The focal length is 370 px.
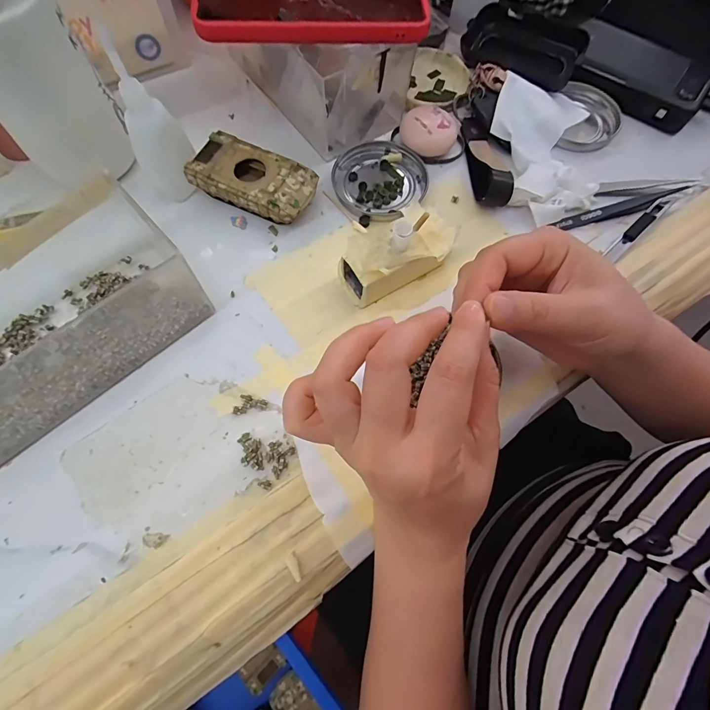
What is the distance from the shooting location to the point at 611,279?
0.633 ft

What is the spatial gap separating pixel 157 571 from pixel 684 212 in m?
0.47

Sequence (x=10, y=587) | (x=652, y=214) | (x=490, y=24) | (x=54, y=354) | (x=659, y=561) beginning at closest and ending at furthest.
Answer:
1. (x=659, y=561)
2. (x=10, y=587)
3. (x=54, y=354)
4. (x=652, y=214)
5. (x=490, y=24)

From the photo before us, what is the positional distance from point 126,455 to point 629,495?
30.5cm

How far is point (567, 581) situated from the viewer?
198 millimetres

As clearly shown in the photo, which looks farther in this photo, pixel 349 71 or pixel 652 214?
pixel 652 214

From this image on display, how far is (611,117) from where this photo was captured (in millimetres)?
355

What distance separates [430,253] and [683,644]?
22.8 centimetres

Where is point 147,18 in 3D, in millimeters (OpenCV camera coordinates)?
(-179, -291, 319)

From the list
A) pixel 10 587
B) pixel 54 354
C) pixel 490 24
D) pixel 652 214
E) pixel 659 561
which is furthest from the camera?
pixel 490 24

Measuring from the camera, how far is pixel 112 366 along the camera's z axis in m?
0.24

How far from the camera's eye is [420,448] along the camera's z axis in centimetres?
14.6

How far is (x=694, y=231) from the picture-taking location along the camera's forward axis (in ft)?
1.00

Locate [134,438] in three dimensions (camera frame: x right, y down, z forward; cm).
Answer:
(-14.2, 5.4, 23.8)

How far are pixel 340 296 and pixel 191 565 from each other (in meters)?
0.20

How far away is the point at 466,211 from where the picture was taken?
308mm

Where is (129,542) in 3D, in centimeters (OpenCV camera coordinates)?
(-13.4, 11.1, 21.9)

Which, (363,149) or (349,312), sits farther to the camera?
(363,149)

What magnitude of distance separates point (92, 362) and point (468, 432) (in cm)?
23.6

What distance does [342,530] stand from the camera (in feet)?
0.73

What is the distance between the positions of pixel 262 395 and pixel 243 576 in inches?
4.18

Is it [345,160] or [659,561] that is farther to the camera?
[345,160]

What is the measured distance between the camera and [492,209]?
1.017 feet
